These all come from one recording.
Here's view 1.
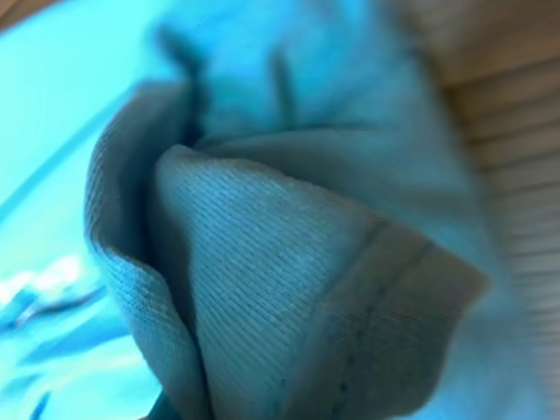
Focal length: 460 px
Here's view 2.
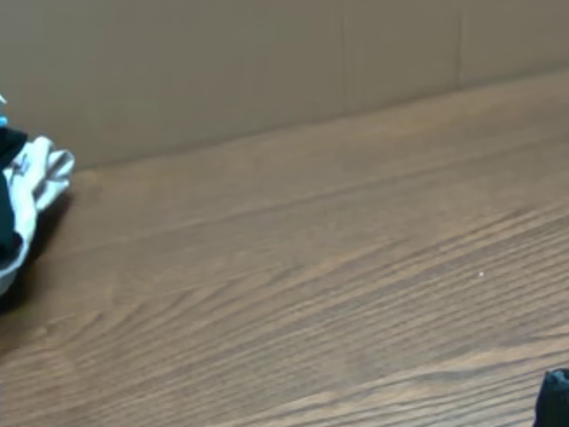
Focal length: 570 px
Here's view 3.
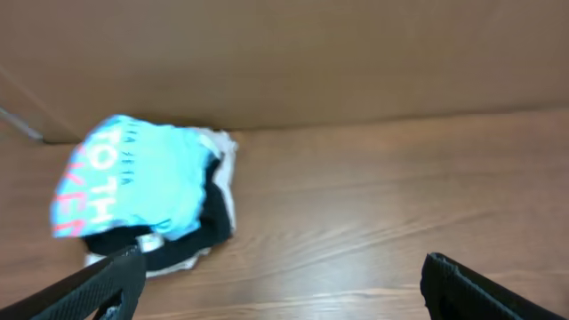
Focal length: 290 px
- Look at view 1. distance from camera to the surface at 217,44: 13.9 centimeters
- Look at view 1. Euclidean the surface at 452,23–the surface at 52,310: 20.1 centimeters
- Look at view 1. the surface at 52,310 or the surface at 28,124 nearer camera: The surface at 28,124
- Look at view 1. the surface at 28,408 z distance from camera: 24.5 centimeters
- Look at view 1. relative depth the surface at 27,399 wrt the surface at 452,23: 11.6 centimeters
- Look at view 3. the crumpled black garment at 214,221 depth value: 46.6 centimeters
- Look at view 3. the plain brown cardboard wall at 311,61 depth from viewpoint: 52.0 centimeters
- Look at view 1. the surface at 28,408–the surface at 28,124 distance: 16.6 centimeters
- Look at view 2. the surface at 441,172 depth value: 50.9 centimeters
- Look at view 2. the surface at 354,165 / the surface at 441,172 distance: 8.0 centimeters
